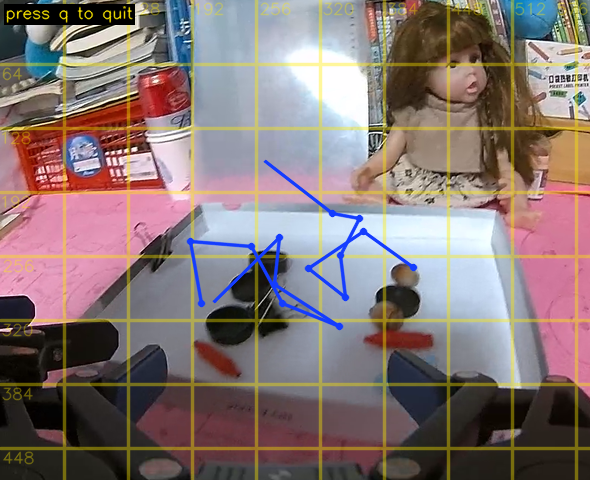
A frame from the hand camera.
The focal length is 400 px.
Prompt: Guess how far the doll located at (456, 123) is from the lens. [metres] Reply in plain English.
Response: 0.396 m, roughly.

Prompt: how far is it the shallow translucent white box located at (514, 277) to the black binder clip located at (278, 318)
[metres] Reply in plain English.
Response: approx 0.174 m

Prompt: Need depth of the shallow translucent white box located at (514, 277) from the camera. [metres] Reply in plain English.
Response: I'd estimate 0.267 m.

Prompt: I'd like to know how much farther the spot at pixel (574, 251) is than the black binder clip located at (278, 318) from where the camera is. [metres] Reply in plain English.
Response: That's about 0.046 m.

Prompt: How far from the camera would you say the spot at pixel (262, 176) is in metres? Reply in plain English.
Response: That's 0.489 m.

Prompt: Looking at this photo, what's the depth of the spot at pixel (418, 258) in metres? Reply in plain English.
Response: It's roughly 0.338 m from the lens.

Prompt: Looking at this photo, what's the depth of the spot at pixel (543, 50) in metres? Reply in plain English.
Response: Close to 0.390 m.

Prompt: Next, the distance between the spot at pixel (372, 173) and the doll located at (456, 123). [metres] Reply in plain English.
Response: Straight line: 0.109 m.

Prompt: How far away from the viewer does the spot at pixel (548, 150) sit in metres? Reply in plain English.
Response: Roughly 0.394 m from the viewpoint.

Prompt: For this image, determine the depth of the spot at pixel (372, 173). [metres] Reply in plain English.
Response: 0.444 m or so.

